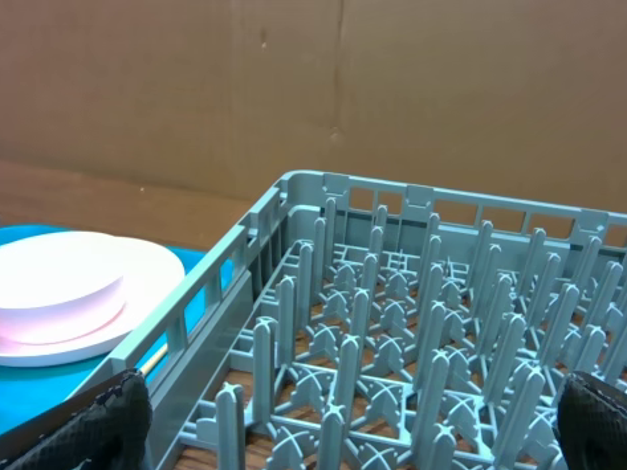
Input: In this wrist-cam shot, is the grey dish rack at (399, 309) on the left or the right side of the fingers?
Output: Right.
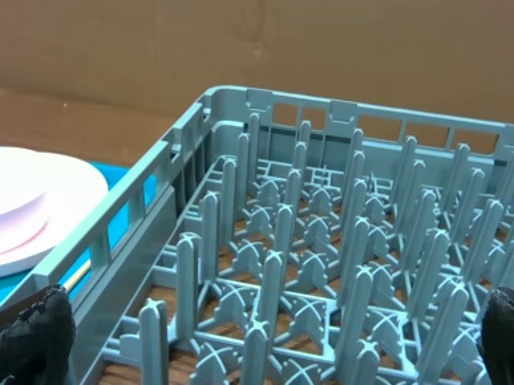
Input: In this wrist-cam shot, is the grey dish rack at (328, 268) on the left or the right side of the fingers?
Output: Right.
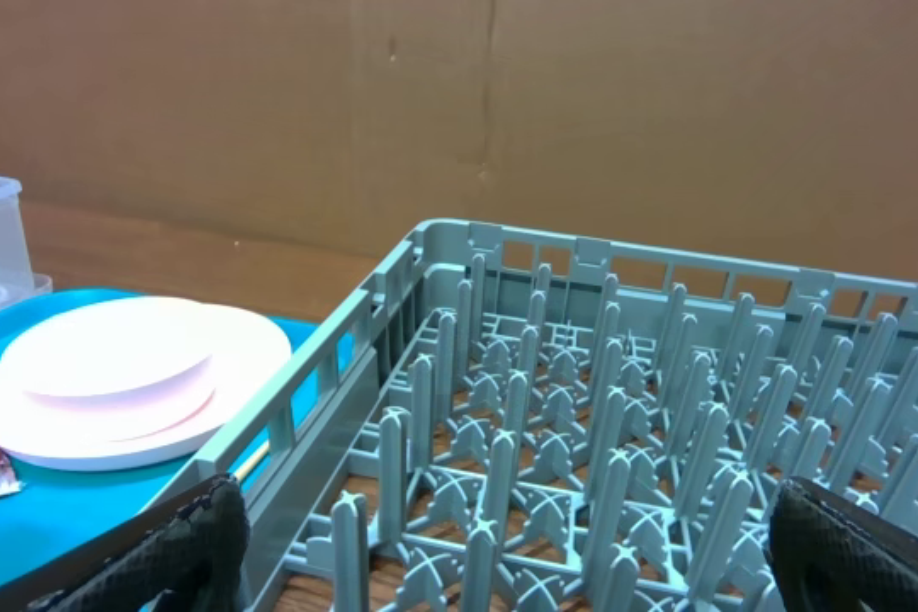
Input: In this wrist-cam shot, is the grey dish rack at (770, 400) on the left or the right side of the fingers?
Output: Right.
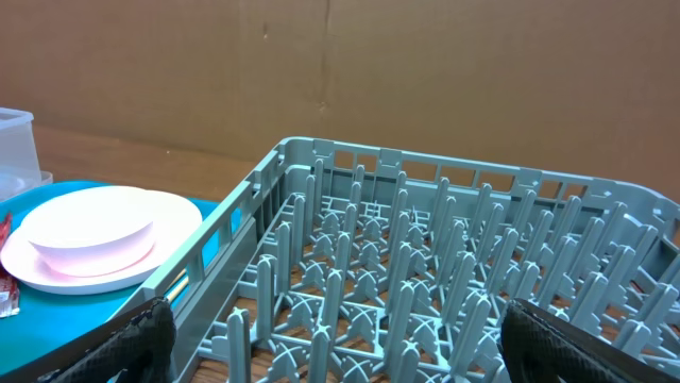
Input: In this wrist-cam shot, is the grey dish rack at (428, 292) on the left or the right side of the fingers?
Output: Right.
